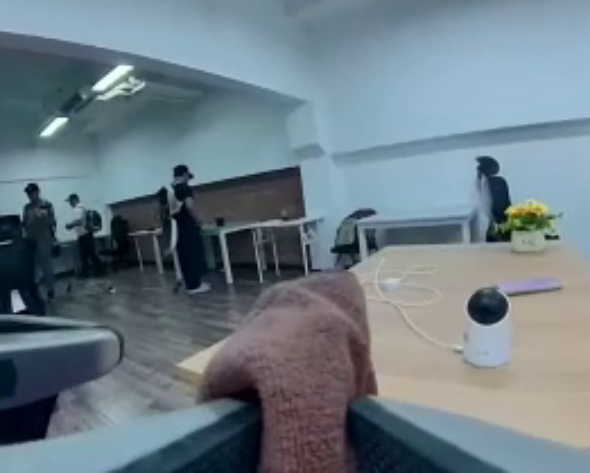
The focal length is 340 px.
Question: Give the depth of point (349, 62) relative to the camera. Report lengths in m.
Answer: 3.538m

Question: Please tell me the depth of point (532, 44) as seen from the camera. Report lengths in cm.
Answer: 250.6cm

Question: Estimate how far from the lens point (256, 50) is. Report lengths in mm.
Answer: 2943mm

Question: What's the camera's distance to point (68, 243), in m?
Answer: 5.714m

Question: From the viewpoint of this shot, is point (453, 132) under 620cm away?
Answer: yes

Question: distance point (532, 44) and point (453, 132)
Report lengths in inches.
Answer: 45.7in

